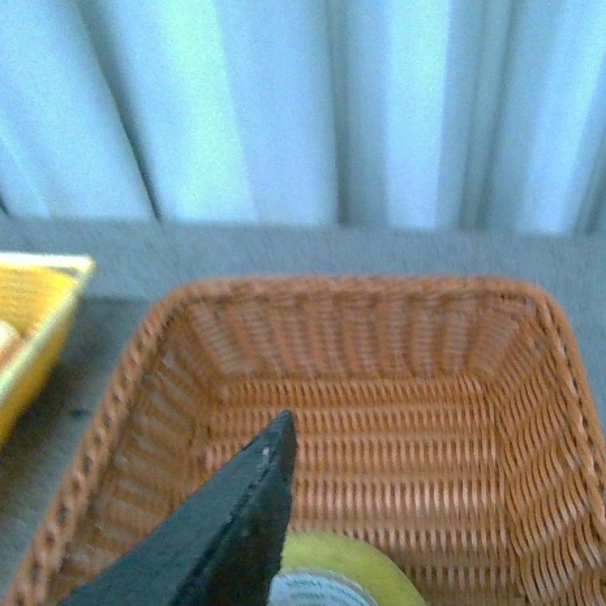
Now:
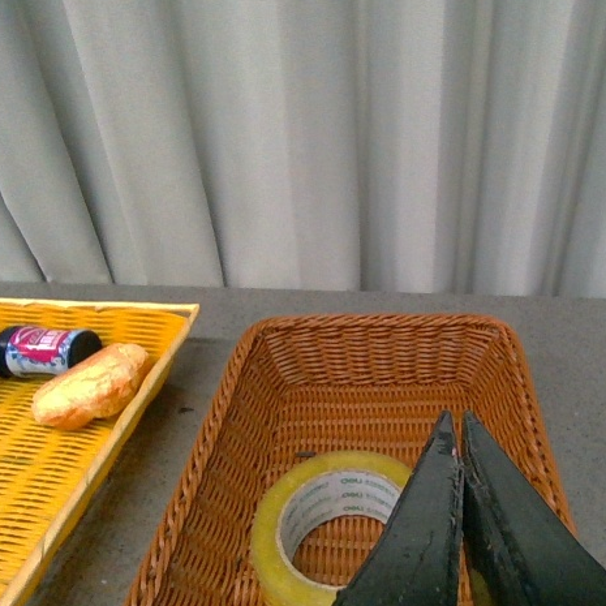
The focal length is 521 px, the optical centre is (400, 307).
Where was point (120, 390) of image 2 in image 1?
out of view
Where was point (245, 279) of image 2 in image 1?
[182, 208]
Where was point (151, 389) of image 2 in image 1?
[0, 402]
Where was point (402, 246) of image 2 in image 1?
[393, 166]
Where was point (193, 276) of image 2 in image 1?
[111, 206]
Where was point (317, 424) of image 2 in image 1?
hidden
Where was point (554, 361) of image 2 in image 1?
[602, 333]
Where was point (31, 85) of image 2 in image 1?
out of view
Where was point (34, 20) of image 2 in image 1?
out of view
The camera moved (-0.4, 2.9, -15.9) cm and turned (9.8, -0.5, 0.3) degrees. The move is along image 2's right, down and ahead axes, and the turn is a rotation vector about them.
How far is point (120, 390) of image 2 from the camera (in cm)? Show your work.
Same point in image 1: out of view, so can't triangulate
Estimated depth ≈ 42.9 cm
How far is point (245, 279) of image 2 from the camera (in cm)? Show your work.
Same point in image 1: (182, 208)
Lens distortion: small
Corrected for the turn = (182, 208) rotated by (-9.8, 0.5, -0.3) degrees = (191, 300)
Parallax in x = 191 - 245 = -54 px
Pixels from centre = 191 - 400 = -209 px
Depth = (focal length * move right - pixels from centre * move ahead) / parallax = (521 * (-0.4) - (-209) * (-15.9)) / (-54) = (-208.4 - 3323.1) / (-54) = -3531.5 / (-54) = 65.4 cm
